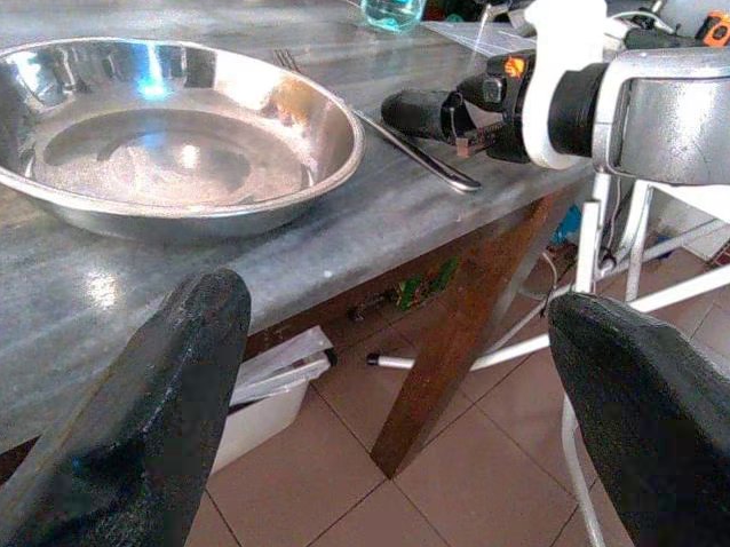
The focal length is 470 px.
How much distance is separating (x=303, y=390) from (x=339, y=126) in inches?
24.72

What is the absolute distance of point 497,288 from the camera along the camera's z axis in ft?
1.739

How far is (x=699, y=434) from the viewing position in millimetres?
60

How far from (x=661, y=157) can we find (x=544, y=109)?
6.2cm

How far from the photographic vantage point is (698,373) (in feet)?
0.220

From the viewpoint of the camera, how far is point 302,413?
93.3 cm

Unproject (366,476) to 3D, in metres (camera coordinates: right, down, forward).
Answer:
(0.003, 0.381, 0.869)

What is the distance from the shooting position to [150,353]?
0.221 feet

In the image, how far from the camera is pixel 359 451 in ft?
2.962

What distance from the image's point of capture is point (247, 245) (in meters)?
0.193

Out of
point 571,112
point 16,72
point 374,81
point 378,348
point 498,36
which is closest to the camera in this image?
point 16,72

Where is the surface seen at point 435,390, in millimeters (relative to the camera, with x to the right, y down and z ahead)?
(102, 171, 676)

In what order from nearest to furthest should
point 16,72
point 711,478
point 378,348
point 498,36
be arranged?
point 711,478 < point 16,72 < point 498,36 < point 378,348

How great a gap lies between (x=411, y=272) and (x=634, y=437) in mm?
177

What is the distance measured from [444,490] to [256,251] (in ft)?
2.744

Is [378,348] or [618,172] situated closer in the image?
[618,172]

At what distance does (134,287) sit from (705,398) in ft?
0.538

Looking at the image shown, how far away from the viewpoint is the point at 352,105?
1.039 ft

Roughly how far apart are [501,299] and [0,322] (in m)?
0.484

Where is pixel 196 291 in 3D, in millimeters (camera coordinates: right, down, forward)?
(-31, 3, 84)

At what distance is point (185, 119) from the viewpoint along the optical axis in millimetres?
245

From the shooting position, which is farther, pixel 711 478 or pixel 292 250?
pixel 292 250

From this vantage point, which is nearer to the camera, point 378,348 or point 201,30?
point 201,30
